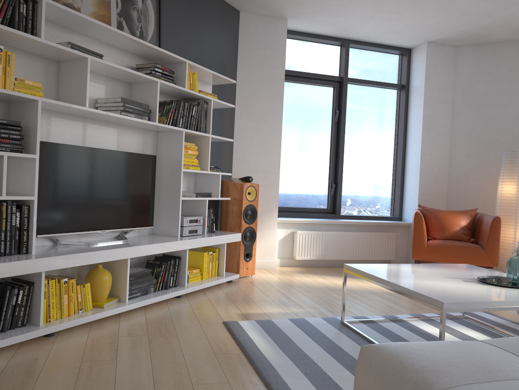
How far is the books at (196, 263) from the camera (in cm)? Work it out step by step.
Opposite edges: (201, 251), (201, 279)
True size ≈ 27.0 cm
Size in the image = 279 − 251 = 28 px
Focal length ≈ 450 px
Distance from the camera = focal length × true size / size in the image = 450 × 27.0 / 28 = 433.9 cm
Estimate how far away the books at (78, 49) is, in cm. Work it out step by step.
Opposite edges: (58, 42), (103, 58)
True size ≈ 32.8 cm
Size in the image = √((103 − 58)² + (58 − 42)²) = 48 px
Distance from the camera = focal length × true size / size in the image = 450 × 32.8 / 48 = 307.5 cm
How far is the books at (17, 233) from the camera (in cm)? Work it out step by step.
Opposite edges: (18, 208), (17, 254)
True size ≈ 28.3 cm
Size in the image = √((18 − 17)² + (254 − 208)²) = 46 px
Distance from the camera = focal length × true size / size in the image = 450 × 28.3 / 46 = 276.8 cm
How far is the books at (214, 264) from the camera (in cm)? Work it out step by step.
Opposite edges: (209, 247), (217, 275)
True size ≈ 29.6 cm
Size in the image = √((217 − 209)² + (275 − 247)²) = 29 px
Distance from the camera = focal length × true size / size in the image = 450 × 29.6 / 29 = 459.3 cm
